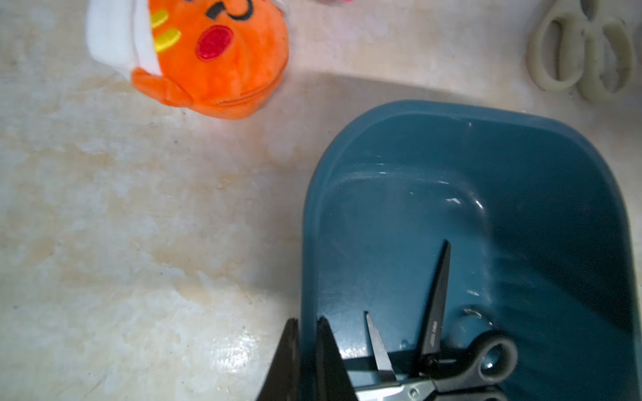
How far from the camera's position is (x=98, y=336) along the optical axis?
143 millimetres

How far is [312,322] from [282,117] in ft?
0.43

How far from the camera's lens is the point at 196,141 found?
15.8 cm

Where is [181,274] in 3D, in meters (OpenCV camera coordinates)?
(-0.086, 0.046, 0.150)

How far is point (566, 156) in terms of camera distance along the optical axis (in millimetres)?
101

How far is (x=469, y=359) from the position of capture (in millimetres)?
134

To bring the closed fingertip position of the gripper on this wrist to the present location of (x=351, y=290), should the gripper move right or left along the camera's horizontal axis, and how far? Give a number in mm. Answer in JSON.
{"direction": "right", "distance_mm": 26}

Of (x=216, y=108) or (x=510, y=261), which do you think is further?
(x=510, y=261)

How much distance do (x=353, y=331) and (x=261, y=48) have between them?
0.16 m

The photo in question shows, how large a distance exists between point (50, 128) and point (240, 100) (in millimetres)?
141

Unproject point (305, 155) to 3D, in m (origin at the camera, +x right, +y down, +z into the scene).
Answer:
(-0.003, -0.031, 0.164)

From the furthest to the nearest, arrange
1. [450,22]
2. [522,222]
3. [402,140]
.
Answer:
[450,22]
[522,222]
[402,140]

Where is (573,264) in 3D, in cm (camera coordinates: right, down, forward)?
(13.6, 3.0, 11.5)

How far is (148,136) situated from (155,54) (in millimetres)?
66

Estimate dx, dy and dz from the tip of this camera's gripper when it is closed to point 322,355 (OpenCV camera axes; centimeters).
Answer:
(0.4, -0.4, -2.4)

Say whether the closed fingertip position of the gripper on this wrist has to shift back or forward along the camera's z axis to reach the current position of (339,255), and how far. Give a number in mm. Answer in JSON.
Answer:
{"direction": "forward", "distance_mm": 47}

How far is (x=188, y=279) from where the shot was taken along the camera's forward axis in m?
0.15

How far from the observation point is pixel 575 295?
115 mm

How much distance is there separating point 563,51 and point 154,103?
0.32m

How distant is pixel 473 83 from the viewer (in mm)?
180

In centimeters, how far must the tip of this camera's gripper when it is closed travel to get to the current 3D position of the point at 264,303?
6.7

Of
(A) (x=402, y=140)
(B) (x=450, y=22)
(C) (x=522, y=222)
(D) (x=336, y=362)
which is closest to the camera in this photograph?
(D) (x=336, y=362)

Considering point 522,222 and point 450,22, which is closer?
point 522,222

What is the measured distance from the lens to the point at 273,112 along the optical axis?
164 mm

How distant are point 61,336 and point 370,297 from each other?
19.7 centimetres

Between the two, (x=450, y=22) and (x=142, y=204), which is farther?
(x=450, y=22)

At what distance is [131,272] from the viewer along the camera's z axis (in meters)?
0.15
